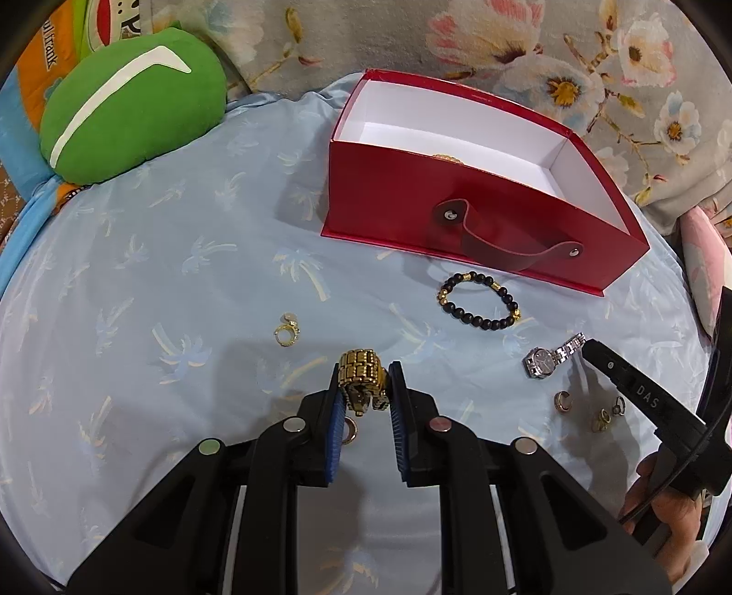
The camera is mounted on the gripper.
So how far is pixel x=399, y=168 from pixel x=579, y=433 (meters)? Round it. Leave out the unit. 0.24
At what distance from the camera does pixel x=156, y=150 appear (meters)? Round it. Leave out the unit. 0.30
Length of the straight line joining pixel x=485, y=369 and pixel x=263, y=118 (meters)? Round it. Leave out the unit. 0.43
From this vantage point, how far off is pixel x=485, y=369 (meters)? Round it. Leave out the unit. 0.18
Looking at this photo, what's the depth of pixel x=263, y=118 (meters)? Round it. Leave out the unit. 0.35
